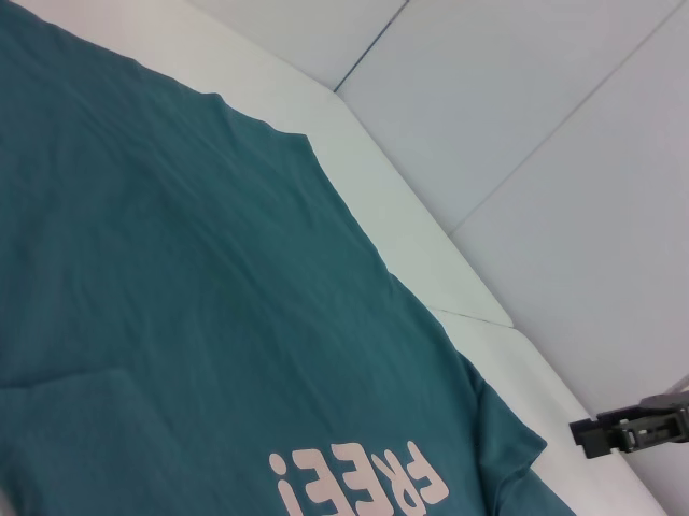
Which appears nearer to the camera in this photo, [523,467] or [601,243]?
[523,467]

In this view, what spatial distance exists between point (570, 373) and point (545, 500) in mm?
382

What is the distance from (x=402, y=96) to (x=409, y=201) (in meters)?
0.210

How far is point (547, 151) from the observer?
3.128 feet

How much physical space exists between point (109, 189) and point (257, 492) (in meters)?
0.239

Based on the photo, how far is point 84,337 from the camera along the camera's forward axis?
343mm

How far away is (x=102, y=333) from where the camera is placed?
0.355 m

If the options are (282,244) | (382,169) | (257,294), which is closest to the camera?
(257,294)

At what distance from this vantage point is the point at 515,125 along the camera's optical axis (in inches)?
38.96

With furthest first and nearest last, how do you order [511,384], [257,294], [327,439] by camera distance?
[511,384] → [257,294] → [327,439]

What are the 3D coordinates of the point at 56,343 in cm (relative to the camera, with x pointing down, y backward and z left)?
(4.0, -32.6, 13.8)

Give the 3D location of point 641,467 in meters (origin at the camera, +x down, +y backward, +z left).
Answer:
(0.260, -0.837, -0.384)

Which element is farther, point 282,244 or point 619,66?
point 619,66

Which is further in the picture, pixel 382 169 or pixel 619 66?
pixel 382 169

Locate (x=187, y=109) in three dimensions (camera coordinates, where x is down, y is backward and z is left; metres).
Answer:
(-0.155, -0.664, 0.151)

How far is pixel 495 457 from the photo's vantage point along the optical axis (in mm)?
564

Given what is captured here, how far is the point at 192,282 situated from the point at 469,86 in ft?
2.402

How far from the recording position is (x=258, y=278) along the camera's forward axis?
1.694ft

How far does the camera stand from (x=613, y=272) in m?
0.880

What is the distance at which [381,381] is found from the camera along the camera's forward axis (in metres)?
0.533

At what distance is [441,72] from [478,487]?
74.8 cm

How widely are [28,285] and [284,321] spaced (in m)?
0.196

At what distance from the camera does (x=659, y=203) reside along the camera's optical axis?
851mm
